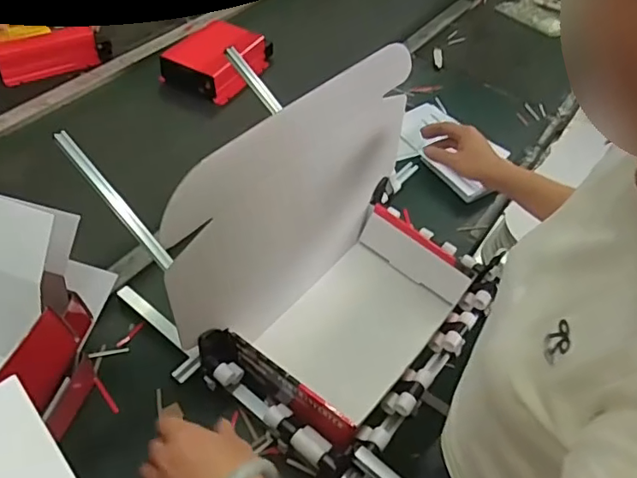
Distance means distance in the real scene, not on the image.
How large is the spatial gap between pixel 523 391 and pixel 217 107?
2.903ft

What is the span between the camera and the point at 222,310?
65.0 centimetres

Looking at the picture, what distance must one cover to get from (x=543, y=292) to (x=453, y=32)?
1.118 meters

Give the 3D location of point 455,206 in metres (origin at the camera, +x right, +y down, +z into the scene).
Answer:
(0.256, -0.060, 1.021)

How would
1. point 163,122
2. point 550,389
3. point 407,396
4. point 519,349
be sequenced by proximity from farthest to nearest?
point 163,122
point 407,396
point 519,349
point 550,389

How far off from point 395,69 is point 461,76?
606 millimetres

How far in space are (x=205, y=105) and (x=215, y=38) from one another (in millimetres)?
144

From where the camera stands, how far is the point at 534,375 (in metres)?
0.377

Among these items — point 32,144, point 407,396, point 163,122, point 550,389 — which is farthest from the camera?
point 163,122

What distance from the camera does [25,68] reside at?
1046mm

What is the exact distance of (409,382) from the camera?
2.286 feet

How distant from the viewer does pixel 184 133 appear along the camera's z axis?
108.0 centimetres

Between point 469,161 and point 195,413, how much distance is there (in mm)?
481

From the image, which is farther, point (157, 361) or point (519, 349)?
point (157, 361)

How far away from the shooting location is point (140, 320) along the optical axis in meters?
0.767

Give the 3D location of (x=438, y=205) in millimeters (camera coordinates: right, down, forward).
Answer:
(227, -64, 1029)

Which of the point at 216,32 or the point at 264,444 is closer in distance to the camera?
the point at 264,444

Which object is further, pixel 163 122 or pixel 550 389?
pixel 163 122

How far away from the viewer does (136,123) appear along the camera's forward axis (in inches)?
42.09

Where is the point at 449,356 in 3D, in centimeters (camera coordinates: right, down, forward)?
(18.1, 16.3, 75.7)

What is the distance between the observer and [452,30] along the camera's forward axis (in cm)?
143.0

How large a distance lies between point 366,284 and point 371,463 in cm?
29.8

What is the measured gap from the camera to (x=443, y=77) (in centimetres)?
126.8
